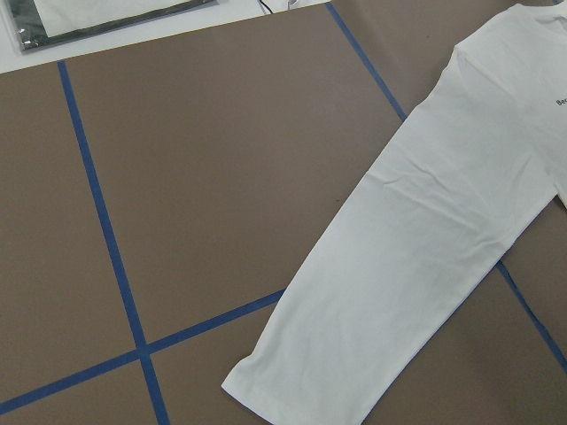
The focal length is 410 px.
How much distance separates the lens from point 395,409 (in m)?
0.403

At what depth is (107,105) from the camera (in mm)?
519

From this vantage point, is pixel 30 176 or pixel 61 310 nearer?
pixel 61 310

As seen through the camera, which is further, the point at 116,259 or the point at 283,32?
the point at 283,32

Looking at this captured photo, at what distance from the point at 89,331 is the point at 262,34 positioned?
0.455 meters

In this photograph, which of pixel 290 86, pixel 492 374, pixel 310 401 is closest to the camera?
pixel 310 401

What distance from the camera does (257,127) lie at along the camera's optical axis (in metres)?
0.529

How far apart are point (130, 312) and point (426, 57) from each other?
536 millimetres

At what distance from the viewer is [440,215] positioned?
50.0 centimetres

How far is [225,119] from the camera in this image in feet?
1.735

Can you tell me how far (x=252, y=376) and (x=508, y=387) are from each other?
0.264m

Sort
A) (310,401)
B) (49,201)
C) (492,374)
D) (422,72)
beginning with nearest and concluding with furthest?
(310,401) → (492,374) → (49,201) → (422,72)

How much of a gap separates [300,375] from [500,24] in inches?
24.74

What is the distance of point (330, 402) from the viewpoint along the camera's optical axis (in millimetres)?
400

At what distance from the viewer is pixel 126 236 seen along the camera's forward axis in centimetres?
45.0

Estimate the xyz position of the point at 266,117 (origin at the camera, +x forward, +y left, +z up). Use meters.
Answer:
(0.538, 0.023, 0.127)

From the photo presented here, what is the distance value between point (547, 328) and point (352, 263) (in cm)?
22.6

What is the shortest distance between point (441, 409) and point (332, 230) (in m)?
0.213

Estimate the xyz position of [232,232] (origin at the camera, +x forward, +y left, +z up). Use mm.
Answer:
(464, 58, -20)

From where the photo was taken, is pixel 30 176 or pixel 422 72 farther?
pixel 422 72

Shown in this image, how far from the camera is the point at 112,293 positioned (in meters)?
0.422

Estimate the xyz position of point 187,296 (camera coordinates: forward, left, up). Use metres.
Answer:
(0.429, 0.101, -0.085)

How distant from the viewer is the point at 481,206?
0.511 m
